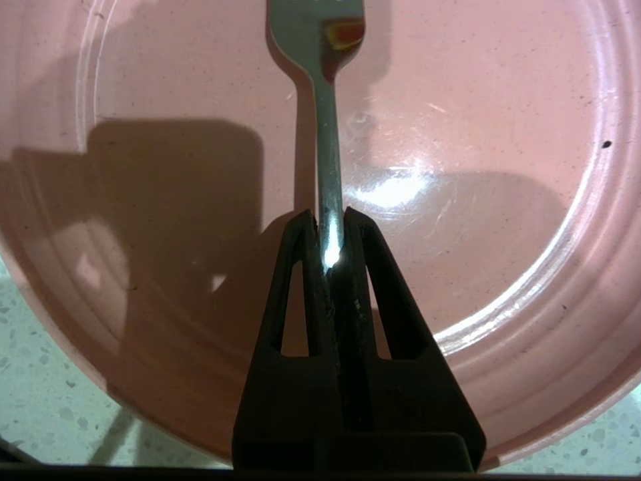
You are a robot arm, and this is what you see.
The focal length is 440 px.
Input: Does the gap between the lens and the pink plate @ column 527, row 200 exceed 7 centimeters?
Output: Yes.
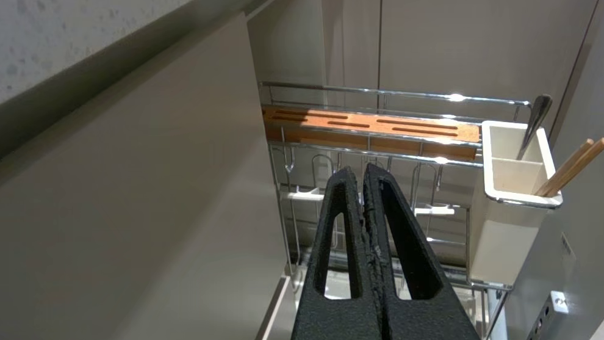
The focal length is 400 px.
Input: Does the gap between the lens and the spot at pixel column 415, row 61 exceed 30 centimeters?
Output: Yes.
